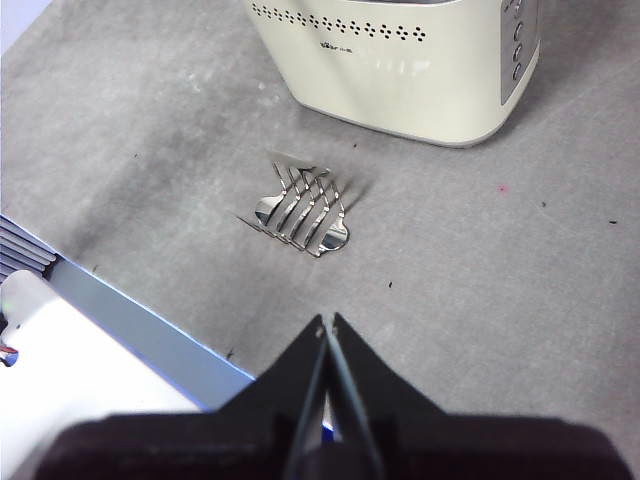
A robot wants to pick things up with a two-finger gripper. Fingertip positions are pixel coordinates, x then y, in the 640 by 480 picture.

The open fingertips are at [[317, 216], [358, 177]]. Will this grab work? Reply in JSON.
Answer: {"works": false, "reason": "off_balance"}

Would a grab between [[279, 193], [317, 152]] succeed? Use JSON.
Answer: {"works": true}

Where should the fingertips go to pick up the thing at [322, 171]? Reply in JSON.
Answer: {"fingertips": [[284, 189], [322, 153]]}

